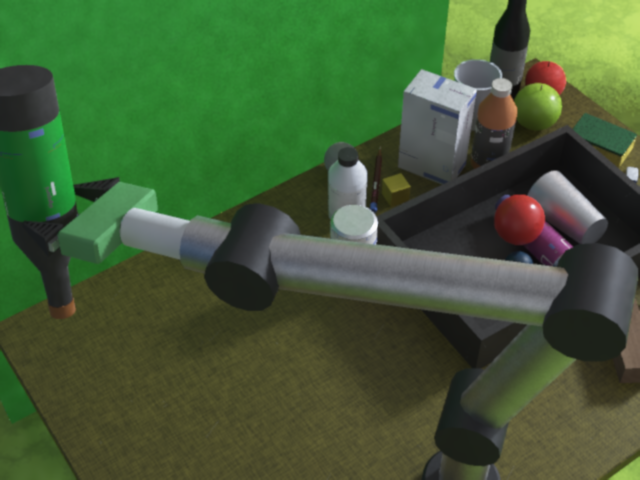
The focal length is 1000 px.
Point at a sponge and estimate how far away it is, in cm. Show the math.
Pixel: (606, 138)
Opposite edges: (582, 117), (629, 152)
Size in pixels = √((629 − 582)² + (152 − 117)²) = 59 px
Real size ≈ 10.2 cm
Depth = focal length × real size / size in pixels = 1000 × 10.2 / 59 = 172.9 cm
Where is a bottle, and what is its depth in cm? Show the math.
Pixel: (346, 181)
Opposite edges: (328, 183), (365, 183)
Size in pixels = 365 − 328 = 37 px
Real size ≈ 5.6 cm
Depth = focal length × real size / size in pixels = 1000 × 5.6 / 37 = 151.4 cm
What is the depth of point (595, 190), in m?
1.596
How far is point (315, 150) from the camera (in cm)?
205.9
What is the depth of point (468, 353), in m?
1.383
